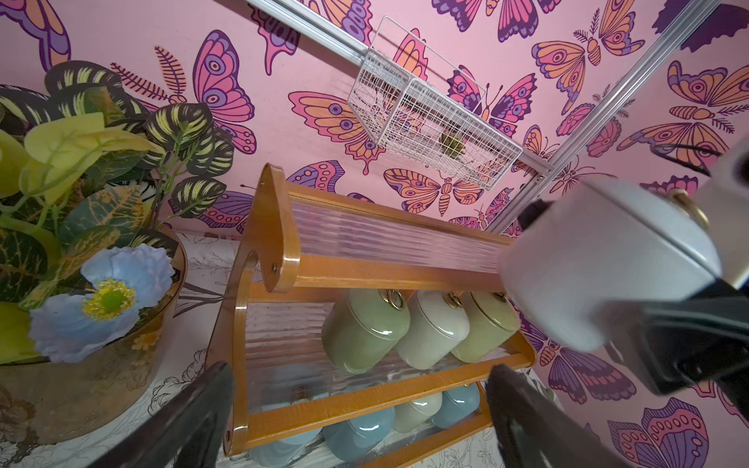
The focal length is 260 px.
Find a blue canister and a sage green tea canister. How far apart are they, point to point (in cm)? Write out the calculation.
Blue canister: pixel (352, 437), depth ≈ 31.0 cm
Sage green tea canister: pixel (368, 320), depth ≈ 24.5 cm
Difference in the image plane ≈ 15.2 cm
Depth difference = 31.0 - 24.5 = 6.5 cm
Total distance = √(difference in the image plane² + depth difference²) = √(15.2² + 6.5²) = 16.5 cm
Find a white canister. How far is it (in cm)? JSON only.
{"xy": [441, 325], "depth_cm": 29.0}
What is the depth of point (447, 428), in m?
0.445
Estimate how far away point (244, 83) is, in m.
0.411
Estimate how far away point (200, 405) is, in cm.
7.3
